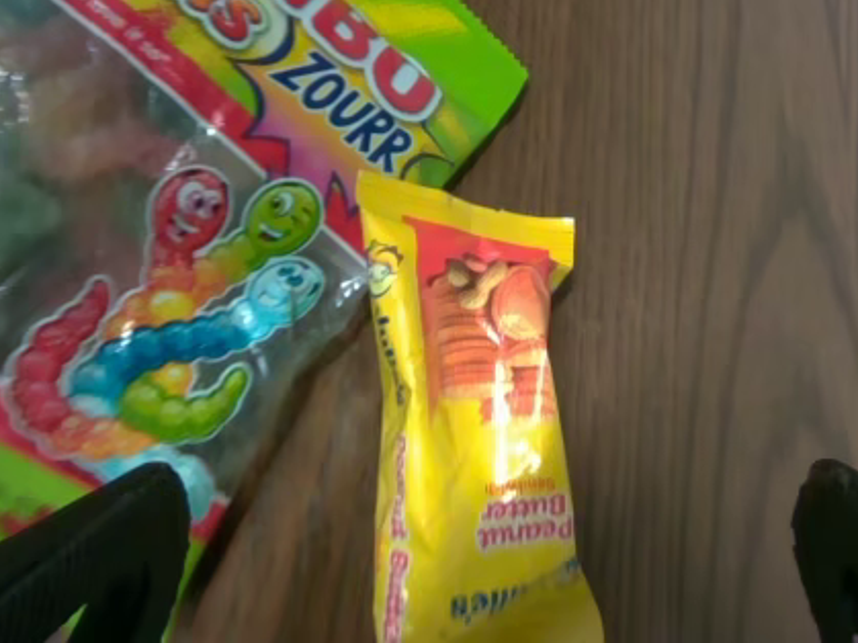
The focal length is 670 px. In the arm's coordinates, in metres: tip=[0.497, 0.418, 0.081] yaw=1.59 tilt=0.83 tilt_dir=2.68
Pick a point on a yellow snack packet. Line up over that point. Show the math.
Yellow snack packet: at (480, 578)
Going straight down, the gripper lands at: (334, 492)
Gap right in the image ~ 0.026 m
Gap up in the image ~ -0.017 m
Image right, in the arm's axes = (cos(yaw), sin(yaw)) = (cos(1.59), sin(1.59)) = (-0.019, 1.000)
Image up, in the arm's axes = (-sin(yaw), cos(yaw)) = (-1.000, -0.019)
Move = gap right * image right + gap up * image up = 0.026 * (-0.019, 1.000) + (-0.017) * (-1.000, -0.019) = (0.017, 0.026) m
Goal = tip + move = (0.497, 0.418) + (0.017, 0.026) = (0.514, 0.444) m
Distance to move = sqrt(0.017**2 + 0.026**2) = 0.031 m
Lined up to begin with (within 0.02 m)? 0.031 >= 0.02, so no
